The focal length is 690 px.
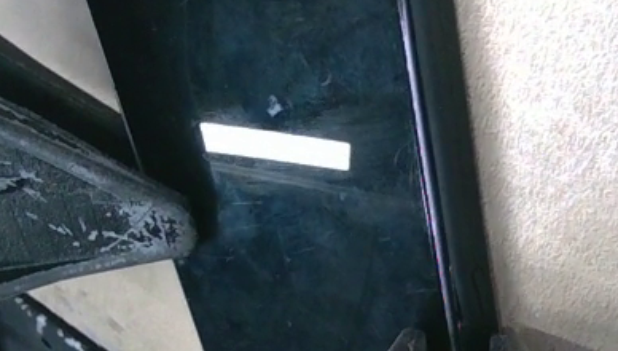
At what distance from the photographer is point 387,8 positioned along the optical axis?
5.04 inches

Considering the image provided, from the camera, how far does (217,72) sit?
16.1 cm

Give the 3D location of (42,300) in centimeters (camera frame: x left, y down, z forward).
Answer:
(10.9, 5.4, 31.6)

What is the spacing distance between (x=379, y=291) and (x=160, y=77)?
7.1 cm

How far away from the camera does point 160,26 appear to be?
0.168m

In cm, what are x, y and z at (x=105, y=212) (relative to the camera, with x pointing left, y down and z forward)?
(4.1, 0.9, 15.8)

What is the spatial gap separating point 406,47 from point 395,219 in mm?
34

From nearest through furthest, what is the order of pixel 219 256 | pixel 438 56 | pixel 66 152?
pixel 438 56
pixel 66 152
pixel 219 256

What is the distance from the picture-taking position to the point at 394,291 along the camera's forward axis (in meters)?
0.147

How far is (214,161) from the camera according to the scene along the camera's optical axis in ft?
0.562

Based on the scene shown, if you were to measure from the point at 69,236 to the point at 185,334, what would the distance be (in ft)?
0.306

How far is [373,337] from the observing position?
0.508 ft

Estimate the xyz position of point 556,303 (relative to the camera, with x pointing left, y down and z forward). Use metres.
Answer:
(-0.050, 0.026, 0.133)

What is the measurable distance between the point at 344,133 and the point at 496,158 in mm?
31

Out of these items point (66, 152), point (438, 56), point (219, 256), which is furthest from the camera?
point (219, 256)

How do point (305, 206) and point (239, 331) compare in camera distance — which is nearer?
point (305, 206)

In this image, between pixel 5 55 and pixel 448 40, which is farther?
pixel 5 55

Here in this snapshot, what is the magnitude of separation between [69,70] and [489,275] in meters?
0.149

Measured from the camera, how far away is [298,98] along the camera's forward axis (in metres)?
0.148

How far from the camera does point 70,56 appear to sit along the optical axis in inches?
8.97

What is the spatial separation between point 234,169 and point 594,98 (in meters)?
0.085

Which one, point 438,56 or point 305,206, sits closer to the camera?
point 438,56

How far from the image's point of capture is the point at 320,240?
157mm
